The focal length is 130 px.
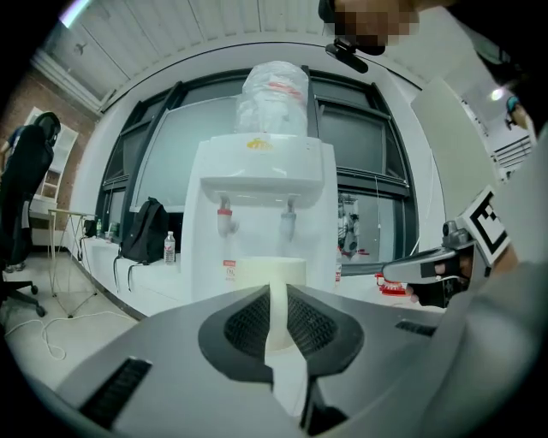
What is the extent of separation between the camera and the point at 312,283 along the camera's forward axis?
0.216 m

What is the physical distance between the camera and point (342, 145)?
1003 mm

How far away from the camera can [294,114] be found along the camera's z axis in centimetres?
30.0

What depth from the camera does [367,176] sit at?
0.800 meters

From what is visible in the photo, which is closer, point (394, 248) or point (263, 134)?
point (263, 134)

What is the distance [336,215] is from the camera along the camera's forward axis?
0.725ft

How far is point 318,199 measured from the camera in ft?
0.766

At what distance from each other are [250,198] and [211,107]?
1.468m

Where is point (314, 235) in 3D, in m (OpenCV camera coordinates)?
(0.072, 0.031, 0.233)

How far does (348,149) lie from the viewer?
3.290ft

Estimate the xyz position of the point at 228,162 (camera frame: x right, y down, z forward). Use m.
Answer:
(-0.090, -0.108, 0.225)

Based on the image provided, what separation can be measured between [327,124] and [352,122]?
0.958 ft

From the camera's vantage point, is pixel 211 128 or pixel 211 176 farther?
pixel 211 128

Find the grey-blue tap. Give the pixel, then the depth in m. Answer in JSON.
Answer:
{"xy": [288, 223], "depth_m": 0.197}

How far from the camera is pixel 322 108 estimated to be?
2.983ft

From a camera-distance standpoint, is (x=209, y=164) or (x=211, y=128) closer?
(x=209, y=164)

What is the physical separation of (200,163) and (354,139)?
135.7cm

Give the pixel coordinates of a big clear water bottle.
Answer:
(274,98)

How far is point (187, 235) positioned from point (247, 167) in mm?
171

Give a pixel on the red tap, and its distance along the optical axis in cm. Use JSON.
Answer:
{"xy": [225, 220], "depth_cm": 19.8}

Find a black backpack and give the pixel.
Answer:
[141,230]
